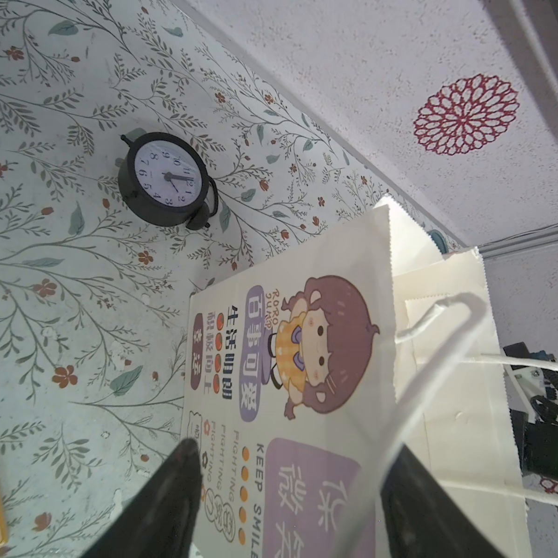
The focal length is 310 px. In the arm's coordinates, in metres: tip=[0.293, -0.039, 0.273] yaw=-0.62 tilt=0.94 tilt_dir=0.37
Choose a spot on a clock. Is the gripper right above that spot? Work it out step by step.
Clock: pixel (163, 177)
Where the gripper would land: (122, 399)
Offset right in the picture: about 0.007 m
Offset up in the picture: about 0.212 m
Picture right, in the arm's axes = (cos(yaw), sin(yaw)) = (cos(-0.62), sin(-0.62)) = (0.814, -0.581)
Picture up, in the arm's axes = (-sin(yaw), cos(yaw)) = (0.581, 0.814)
Move = offset right * picture right + offset up * picture up = 0.007 * (0.814, -0.581) + 0.212 * (0.581, 0.814) = (0.129, 0.169) m
Goal = tip + move = (0.293, -0.039) + (0.129, 0.169) = (0.422, 0.130) m
Distance to move = sqrt(0.129^2 + 0.169^2) = 0.213 m
Lined up (within 0.02 m)? 0.213 >= 0.02, so no
